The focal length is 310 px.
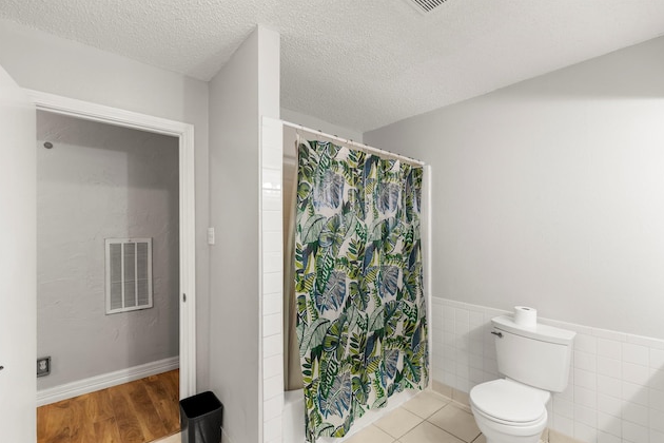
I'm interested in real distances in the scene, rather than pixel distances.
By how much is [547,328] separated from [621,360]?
0.35 metres

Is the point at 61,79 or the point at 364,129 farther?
the point at 364,129

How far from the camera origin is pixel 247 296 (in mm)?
1645

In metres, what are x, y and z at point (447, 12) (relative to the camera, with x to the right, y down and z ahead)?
(0.55, -0.99, 1.47)

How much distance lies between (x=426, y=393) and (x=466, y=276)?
1.03 metres

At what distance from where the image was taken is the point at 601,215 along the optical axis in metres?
1.81

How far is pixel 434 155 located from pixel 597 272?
1346 mm

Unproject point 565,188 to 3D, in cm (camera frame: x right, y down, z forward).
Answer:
(145, -21, 193)

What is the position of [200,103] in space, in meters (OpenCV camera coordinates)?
(-0.89, -0.79, 2.09)

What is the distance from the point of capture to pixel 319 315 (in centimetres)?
178

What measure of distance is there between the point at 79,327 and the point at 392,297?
97.5 inches

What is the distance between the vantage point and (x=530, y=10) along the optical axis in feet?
4.78

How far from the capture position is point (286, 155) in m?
1.98

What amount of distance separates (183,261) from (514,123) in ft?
7.98

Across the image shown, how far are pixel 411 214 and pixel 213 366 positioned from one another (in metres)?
1.76

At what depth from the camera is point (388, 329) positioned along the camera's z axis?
7.28ft

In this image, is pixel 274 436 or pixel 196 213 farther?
pixel 196 213

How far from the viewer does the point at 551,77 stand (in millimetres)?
1987

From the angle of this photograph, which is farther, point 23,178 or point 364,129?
point 364,129

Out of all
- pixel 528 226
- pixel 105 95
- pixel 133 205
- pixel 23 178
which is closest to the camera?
pixel 23 178

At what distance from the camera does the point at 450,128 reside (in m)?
2.49

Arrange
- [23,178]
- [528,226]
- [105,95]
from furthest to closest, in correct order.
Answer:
1. [528,226]
2. [105,95]
3. [23,178]

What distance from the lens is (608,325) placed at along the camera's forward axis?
1776mm
